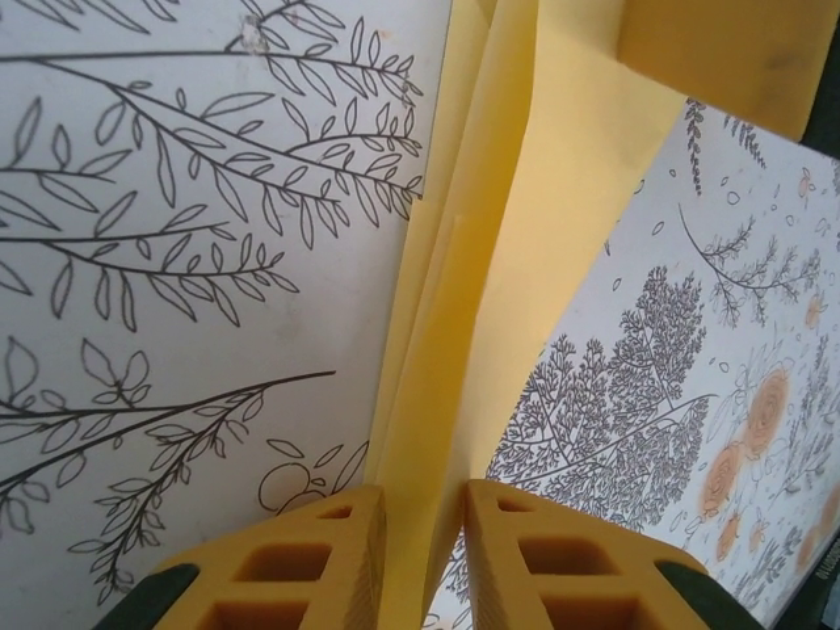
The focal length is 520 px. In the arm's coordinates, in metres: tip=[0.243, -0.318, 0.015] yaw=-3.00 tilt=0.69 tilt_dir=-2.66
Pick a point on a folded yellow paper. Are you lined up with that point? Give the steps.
Folded yellow paper: at (525, 236)
Going straight down, the gripper lands at: (424, 507)
Offset right in the image ≈ 0.025 m
Offset up in the image ≈ 0.047 m
Image right, in the arm's axes = (cos(yaw), sin(yaw)) = (cos(-3.00), sin(-3.00)) = (-0.990, -0.141)
Image up, in the arm's axes = (-sin(yaw), cos(yaw)) = (0.141, -0.990)
Move = offset right × image right + offset up × image up = 0.025 × (-0.990, -0.141) + 0.047 × (0.141, -0.990) = (-0.018, -0.050) m
Target = tip + move = (0.243, -0.318) + (-0.018, -0.050) = (0.225, -0.368) m
Distance to move = √((-0.018)² + (-0.050)²) = 0.053 m
Lined up (within 0.02 m)? 0.053 ≥ 0.02, so no
